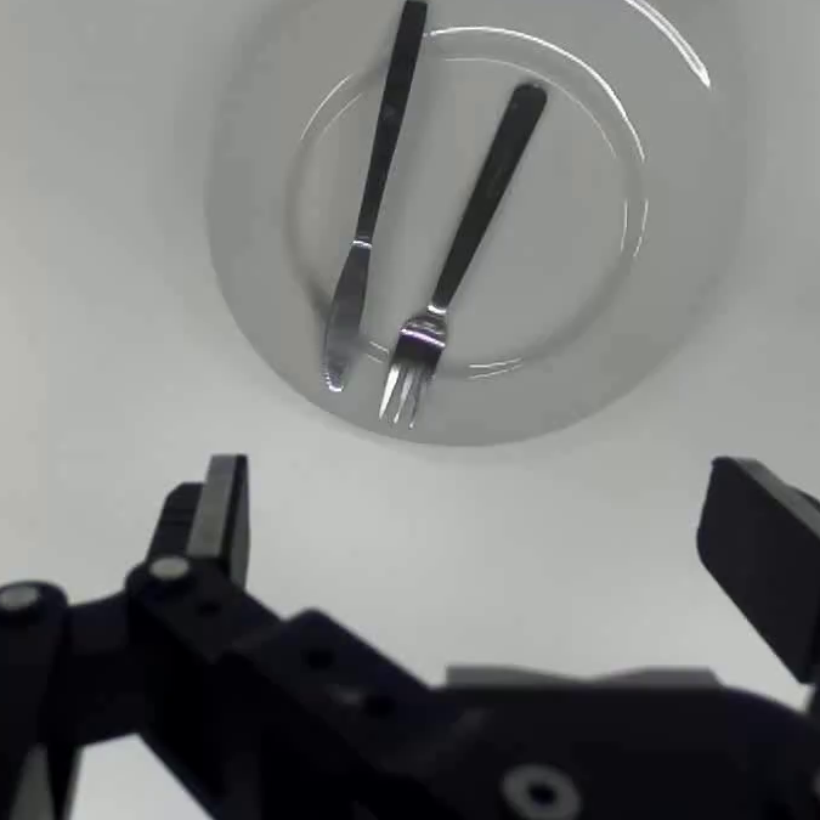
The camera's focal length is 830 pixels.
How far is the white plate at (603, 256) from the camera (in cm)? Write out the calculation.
True span ≈ 25.2 cm
Opposite edges: (212, 169), (735, 225)
Apparent span = √((735 − 212)² + (225 − 169)²) = 526 px
Depth = focal length × true span ÷ apparent span = 830 × 25.2 ÷ 526 = 39.8 cm
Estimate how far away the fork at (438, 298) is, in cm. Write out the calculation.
True span ≈ 19.5 cm
Opposite edges: (389, 421), (527, 83)
Apparent span = √((527 − 389)² + (421 − 83)²) = 365 px
Depth = focal length × true span ÷ apparent span = 830 × 19.5 ÷ 365 = 44.3 cm
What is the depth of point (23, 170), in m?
0.459
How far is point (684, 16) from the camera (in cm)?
37.0
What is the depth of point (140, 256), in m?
0.475
